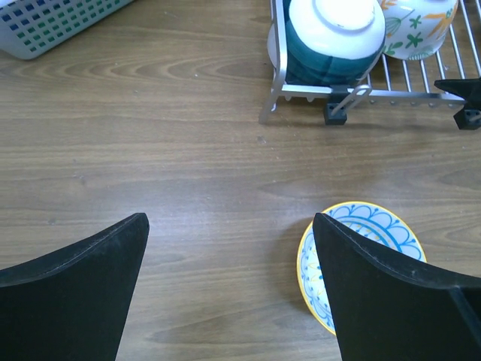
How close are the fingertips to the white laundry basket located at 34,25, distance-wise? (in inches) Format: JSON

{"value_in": 11.3}

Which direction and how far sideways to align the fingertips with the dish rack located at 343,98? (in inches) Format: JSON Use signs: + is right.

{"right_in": 4.1}

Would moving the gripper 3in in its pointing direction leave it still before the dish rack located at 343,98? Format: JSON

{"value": true}

